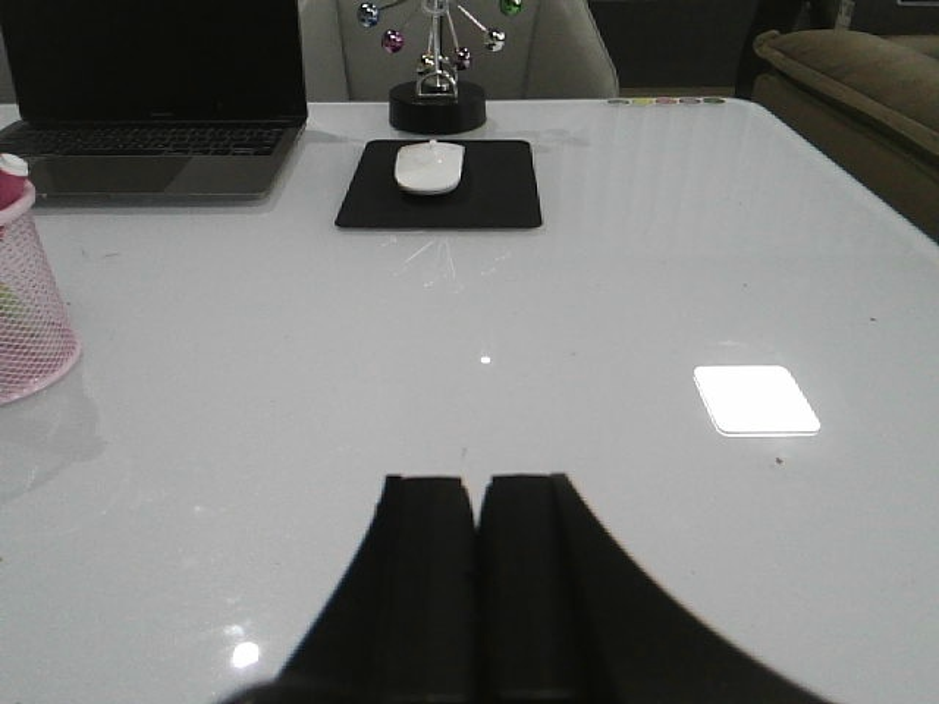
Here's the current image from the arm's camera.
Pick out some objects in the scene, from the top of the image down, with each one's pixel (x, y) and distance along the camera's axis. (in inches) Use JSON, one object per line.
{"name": "gray chair", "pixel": [553, 49], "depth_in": 36.4}
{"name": "brown cushion", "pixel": [894, 85], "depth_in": 47.2}
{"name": "black laptop", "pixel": [162, 100], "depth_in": 30.0}
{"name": "ornament stand with colored balls", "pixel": [436, 103], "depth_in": 29.3}
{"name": "white computer mouse", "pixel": [429, 167], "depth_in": 24.2}
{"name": "black mouse pad", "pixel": [496, 188], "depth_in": 24.7}

